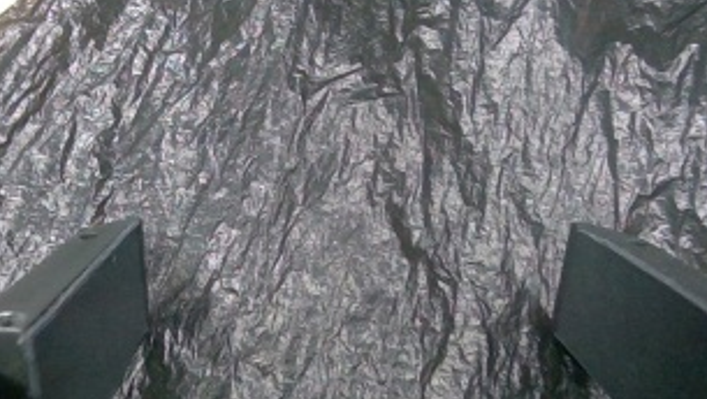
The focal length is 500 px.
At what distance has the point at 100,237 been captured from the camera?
0.075 meters

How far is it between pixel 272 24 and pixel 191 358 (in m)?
0.088

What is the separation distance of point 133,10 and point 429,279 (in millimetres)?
105

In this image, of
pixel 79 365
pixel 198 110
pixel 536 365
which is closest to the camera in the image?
pixel 79 365

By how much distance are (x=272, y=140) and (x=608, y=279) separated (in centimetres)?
7.2

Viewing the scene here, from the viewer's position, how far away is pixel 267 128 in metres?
0.117

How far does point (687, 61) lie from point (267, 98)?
10.7 centimetres

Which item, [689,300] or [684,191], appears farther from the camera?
[684,191]

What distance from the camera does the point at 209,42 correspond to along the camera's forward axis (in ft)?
0.420

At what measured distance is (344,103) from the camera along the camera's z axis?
0.123 meters

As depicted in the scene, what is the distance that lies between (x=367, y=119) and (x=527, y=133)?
3.7 centimetres

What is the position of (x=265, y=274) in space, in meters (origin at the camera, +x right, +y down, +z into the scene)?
(-0.018, 0.015, 0.100)

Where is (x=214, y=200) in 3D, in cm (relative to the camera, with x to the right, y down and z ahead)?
(-3.0, 0.0, 10.7)

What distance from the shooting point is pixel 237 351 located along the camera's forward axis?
0.302 ft

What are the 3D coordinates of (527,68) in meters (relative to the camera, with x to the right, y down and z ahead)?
(0.043, -0.033, 0.133)

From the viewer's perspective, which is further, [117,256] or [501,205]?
[501,205]

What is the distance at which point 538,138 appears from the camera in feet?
0.402

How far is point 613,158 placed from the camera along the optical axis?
121mm

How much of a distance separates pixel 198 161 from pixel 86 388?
58 mm

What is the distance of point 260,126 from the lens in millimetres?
117

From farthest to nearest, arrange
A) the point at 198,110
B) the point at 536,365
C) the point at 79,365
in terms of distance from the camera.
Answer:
1. the point at 198,110
2. the point at 536,365
3. the point at 79,365

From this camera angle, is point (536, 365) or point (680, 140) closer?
point (536, 365)

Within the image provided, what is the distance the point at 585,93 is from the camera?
5.13 inches
